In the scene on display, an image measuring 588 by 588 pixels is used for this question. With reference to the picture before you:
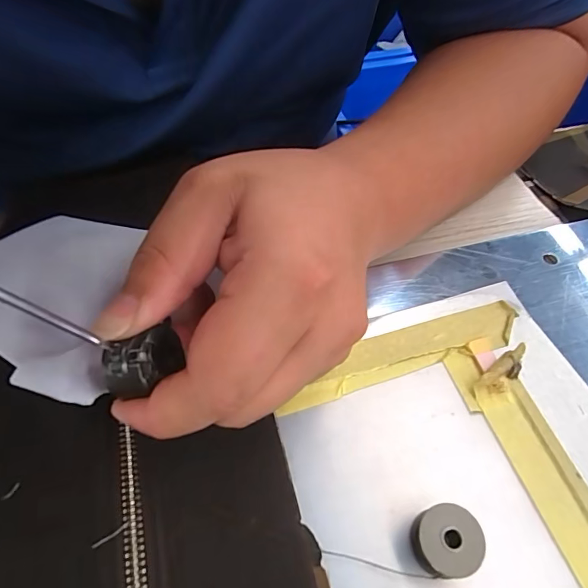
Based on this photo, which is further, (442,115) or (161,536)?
(442,115)

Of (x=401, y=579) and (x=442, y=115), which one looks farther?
(x=442, y=115)

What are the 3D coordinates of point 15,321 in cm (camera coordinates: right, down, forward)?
(-11.1, 1.1, 17.5)

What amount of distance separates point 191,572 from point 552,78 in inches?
12.80

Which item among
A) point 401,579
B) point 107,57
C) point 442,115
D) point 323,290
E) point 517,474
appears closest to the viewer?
point 323,290

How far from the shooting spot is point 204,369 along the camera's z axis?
126mm

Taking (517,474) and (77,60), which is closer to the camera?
(517,474)

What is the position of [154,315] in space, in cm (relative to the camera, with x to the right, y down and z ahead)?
(-4.5, 0.7, 13.9)

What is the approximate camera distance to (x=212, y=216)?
0.484ft

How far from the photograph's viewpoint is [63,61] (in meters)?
0.234

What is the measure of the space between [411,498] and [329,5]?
0.248 metres

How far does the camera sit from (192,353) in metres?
0.129

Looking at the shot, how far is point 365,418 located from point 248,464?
54 millimetres

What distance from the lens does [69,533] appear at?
0.508ft

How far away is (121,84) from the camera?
254 millimetres

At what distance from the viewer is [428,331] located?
0.209m

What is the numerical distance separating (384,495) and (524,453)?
64 millimetres

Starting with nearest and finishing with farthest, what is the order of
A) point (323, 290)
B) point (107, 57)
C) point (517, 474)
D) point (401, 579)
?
point (323, 290), point (401, 579), point (517, 474), point (107, 57)

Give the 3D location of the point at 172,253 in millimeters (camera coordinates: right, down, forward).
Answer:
(-40, -13, 144)

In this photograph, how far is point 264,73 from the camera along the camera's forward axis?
0.257 metres

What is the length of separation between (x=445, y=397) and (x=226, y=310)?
0.118 metres

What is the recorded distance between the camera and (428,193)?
210 mm

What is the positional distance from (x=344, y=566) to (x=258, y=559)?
3.1 centimetres
